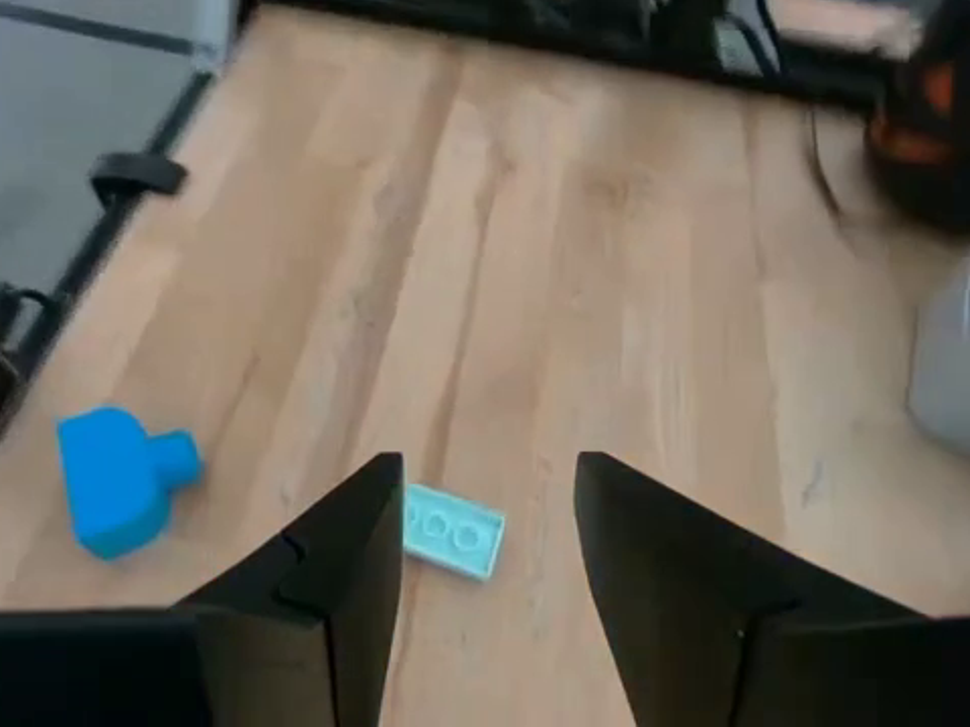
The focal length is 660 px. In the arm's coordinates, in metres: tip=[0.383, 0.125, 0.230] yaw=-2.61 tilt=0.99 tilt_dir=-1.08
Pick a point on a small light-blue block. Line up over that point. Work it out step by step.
Small light-blue block: at (452, 525)
Going straight down, the gripper lands at: (424, 709)
Gap right in the image ~ 0.014 m
Gap up in the image ~ 0.080 m
Image right, in the arm's axes = (cos(yaw), sin(yaw)) = (cos(-2.61), sin(-2.61)) = (-0.862, -0.507)
Image up, in the arm's axes = (-sin(yaw), cos(yaw)) = (0.507, -0.862)
Move = gap right * image right + gap up * image up = 0.014 * (-0.862, -0.507) + 0.080 * (0.507, -0.862) = (0.028, -0.076) m
Goal = tip + move = (0.383, 0.125) + (0.028, -0.076) = (0.411, 0.049) m
Distance to move = sqrt(0.028**2 + (-0.076)**2) = 0.081 m
Lined up before the move (within 0.02 m)? 0.081 >= 0.02, so no
